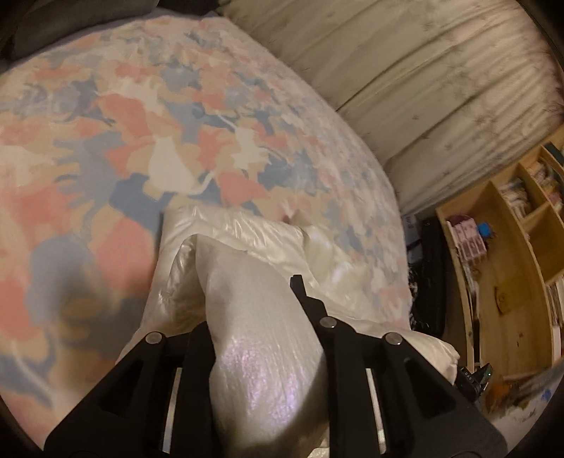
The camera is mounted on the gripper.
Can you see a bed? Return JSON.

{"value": true}

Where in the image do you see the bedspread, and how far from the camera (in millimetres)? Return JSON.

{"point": [141, 141], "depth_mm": 314}

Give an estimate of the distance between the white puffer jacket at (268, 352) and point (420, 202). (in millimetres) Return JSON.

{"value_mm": 1816}

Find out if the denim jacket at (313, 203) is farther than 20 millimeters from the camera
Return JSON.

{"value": null}

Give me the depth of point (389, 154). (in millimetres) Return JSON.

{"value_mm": 1430}

